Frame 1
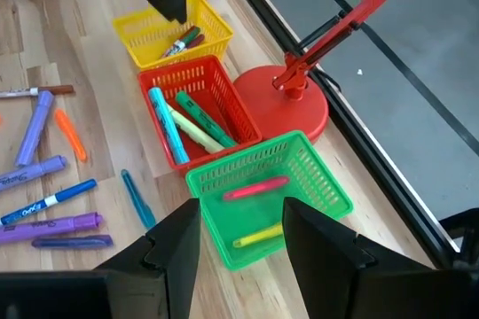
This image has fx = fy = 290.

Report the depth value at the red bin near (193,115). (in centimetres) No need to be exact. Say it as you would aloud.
forty centimetres
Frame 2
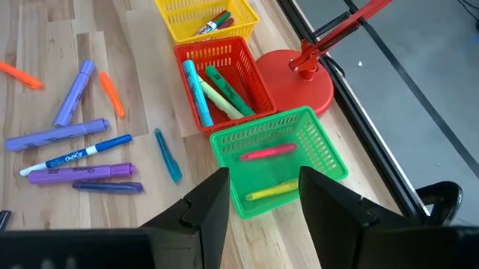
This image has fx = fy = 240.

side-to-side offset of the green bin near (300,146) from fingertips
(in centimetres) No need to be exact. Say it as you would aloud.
right: eight centimetres
